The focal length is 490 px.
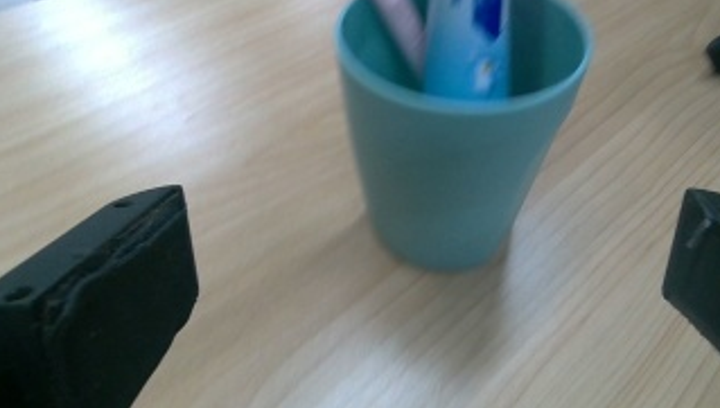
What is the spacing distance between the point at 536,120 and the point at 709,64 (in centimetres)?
25.2

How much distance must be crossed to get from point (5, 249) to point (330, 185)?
156mm

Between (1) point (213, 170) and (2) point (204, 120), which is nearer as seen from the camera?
(1) point (213, 170)

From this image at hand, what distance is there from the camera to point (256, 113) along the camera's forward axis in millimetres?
296

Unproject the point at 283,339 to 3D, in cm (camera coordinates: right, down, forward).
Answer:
(-3.1, 5.6, 20.5)

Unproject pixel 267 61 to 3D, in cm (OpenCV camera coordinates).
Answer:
(-6.0, -9.4, 32.9)

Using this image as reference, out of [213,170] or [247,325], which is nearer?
[247,325]

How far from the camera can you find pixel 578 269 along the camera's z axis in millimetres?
216

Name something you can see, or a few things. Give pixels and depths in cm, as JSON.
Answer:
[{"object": "mug", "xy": [461, 129], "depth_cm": 14.5}, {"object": "tube", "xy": [470, 10], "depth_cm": 15.7}, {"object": "pink handle", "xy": [391, 3], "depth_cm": 18.2}]

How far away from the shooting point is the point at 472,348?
0.196 metres

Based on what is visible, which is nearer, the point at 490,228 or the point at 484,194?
the point at 484,194

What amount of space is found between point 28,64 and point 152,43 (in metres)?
0.079

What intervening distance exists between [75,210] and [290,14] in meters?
0.203

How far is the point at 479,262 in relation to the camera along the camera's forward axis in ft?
0.718

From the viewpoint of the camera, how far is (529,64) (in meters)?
0.193

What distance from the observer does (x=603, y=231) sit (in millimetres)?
229

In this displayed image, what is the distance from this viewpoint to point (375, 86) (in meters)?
0.147

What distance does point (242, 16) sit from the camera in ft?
1.206
